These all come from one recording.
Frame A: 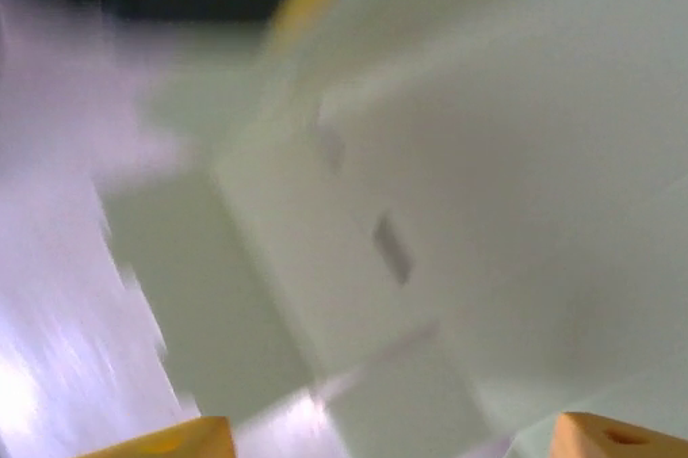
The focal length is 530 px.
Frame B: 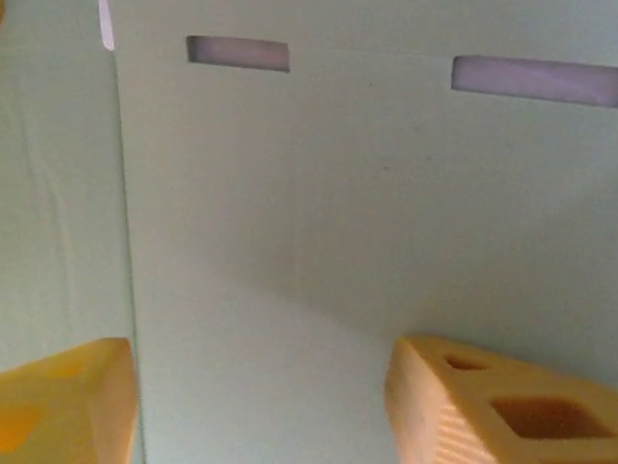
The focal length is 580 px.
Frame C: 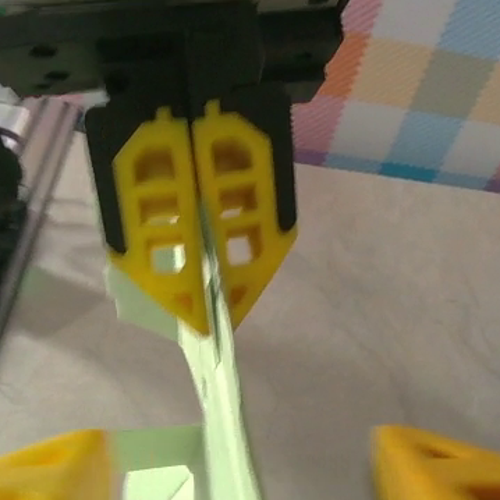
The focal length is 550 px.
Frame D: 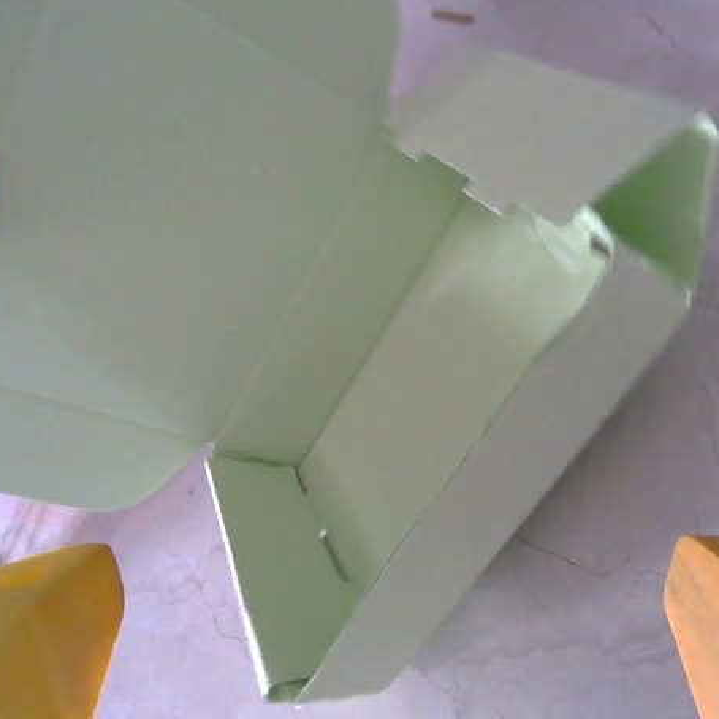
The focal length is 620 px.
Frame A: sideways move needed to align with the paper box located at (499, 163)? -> Right 0.035 m.
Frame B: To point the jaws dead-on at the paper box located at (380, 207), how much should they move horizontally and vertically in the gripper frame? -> Right 0.017 m, up 0.026 m.
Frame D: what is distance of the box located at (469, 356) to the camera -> 0.211 m.
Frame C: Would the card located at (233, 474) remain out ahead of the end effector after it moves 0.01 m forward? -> Yes.
